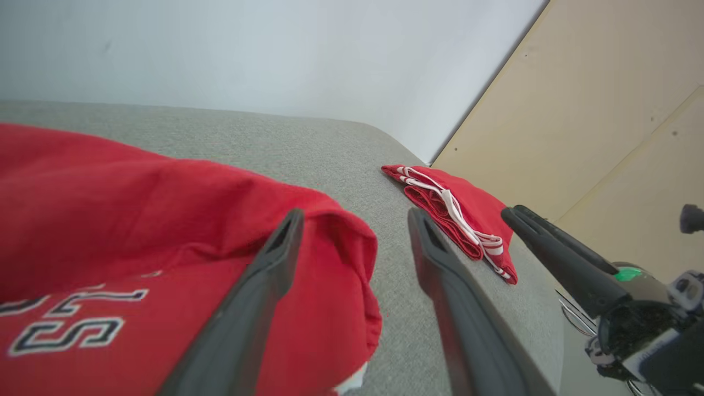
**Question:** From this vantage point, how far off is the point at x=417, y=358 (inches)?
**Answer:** I'd say 7.1 in.

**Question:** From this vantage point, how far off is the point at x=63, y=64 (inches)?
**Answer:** I'd say 12.2 in.

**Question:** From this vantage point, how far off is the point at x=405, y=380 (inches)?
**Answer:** I'd say 6.5 in.

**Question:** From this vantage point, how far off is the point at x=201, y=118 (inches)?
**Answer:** I'd say 11.8 in.

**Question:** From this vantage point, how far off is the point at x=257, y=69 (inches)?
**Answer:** I'd say 18.4 in.

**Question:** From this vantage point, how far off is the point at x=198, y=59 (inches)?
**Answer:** I'd say 16.2 in.

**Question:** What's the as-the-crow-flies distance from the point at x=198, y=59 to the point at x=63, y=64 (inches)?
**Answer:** It's about 6.5 in.

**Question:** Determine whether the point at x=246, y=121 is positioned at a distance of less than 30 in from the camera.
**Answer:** yes

